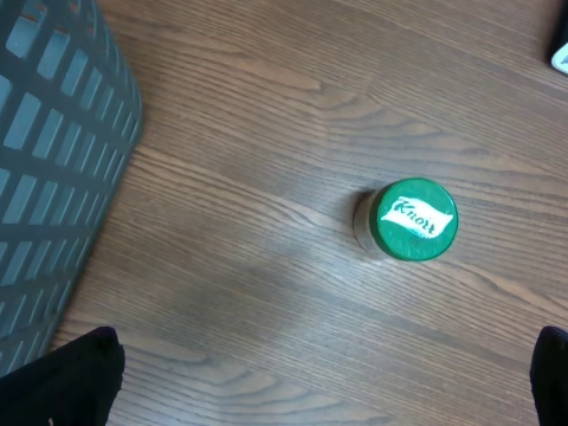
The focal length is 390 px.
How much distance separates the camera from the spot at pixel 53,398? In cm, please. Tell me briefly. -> 7.2 centimetres.
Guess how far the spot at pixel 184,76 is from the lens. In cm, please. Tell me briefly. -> The depth is 38.0 centimetres.
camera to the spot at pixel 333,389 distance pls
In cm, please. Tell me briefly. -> Around 36.1 centimetres.
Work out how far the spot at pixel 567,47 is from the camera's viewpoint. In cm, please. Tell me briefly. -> About 36.2 centimetres from the camera.
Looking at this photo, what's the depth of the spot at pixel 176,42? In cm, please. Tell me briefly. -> That's 38.2 centimetres.
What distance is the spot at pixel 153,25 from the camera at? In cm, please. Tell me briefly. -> Around 38.3 centimetres.
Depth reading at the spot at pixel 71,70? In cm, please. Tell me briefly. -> It's roughly 20.7 centimetres from the lens.
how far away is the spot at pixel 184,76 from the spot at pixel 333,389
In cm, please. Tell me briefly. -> 33.4 centimetres or so.
